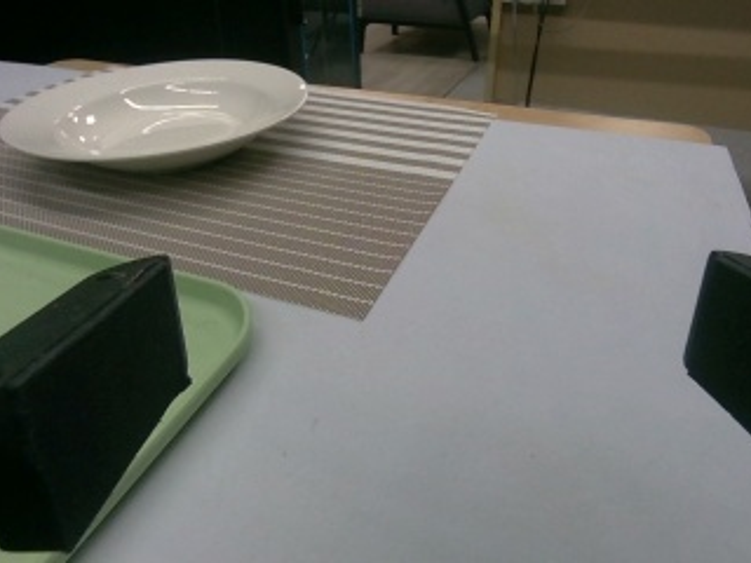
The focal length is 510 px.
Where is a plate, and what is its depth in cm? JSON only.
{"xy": [151, 118], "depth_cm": 42.3}
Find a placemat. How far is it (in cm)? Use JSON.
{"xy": [294, 221], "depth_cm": 30.7}
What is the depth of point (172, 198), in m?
0.331
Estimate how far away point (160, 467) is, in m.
0.177
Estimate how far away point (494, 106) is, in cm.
51.3
